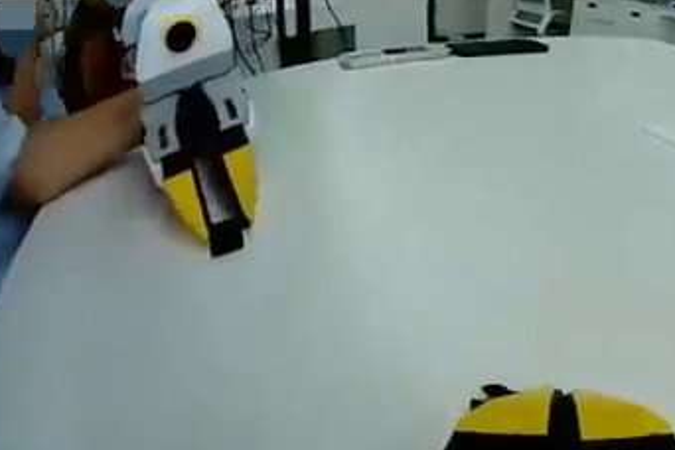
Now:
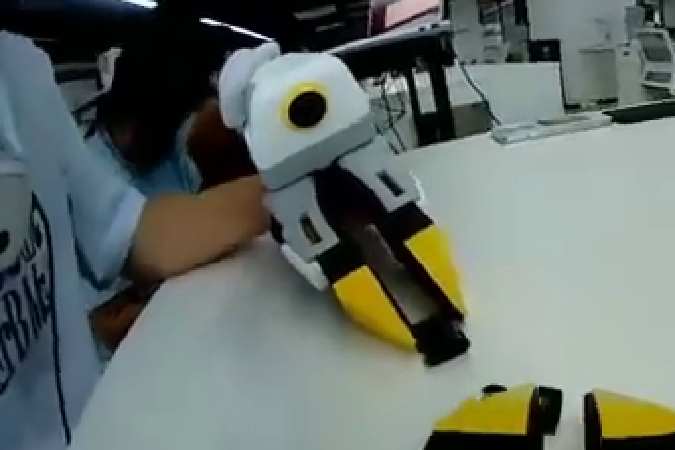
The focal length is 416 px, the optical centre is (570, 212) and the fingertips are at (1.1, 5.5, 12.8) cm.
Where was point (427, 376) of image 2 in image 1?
[213, 265]
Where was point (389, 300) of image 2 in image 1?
[200, 201]
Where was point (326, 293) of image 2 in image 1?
[162, 191]
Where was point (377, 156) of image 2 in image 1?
[231, 83]
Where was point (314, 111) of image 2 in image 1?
[186, 39]
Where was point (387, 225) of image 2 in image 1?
[217, 141]
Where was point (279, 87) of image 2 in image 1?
[163, 16]
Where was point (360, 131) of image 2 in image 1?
[220, 60]
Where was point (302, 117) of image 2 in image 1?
[176, 42]
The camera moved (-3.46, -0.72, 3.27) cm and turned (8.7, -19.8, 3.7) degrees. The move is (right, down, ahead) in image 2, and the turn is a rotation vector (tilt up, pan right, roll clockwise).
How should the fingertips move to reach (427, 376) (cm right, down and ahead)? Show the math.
In image 1: (213, 265)
Lens distortion: large, but it mostly cancels out here
With the camera's turn undone = (213, 265) rotated by (-8.7, 19.8, -3.7) degrees = (410, 330)
Disparity in y = 330 - 376 = -46 px
Pixels from centre = 330 - 212 = 118 px
Depth = (focal length * move down - pixels from centre * move ahead) / disparity = (416 * (-0.72) - 118 * 3.27) / (-46) = (-299.52 - 385.86) / (-46) = -685.38 / (-46) = 14.9 cm
Right of the camera ~ -5.7 cm
Down from the camera ~ 6.5 cm
Offset = (right, down, depth) - fingertips = (-5.7, 6.5, 14.9) - (1.1, 5.5, 12.8) = (-6.8, 1.0, 2.1) cm
Would the fingertips close on that exact spot? no
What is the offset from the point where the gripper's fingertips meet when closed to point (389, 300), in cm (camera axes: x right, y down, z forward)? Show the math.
In image 1: (200, 201)
Lens distortion: too large to triangulate
Depth ~ 18.0 cm
Right of the camera ~ -8.5 cm
Down from the camera ~ 4.2 cm
Offset = (right, down, depth) - fingertips = (-8.5, 4.2, 18.0) - (1.1, 5.5, 12.8) = (-9.6, -1.3, 5.2) cm
Would the fingertips close on that exact spot? no
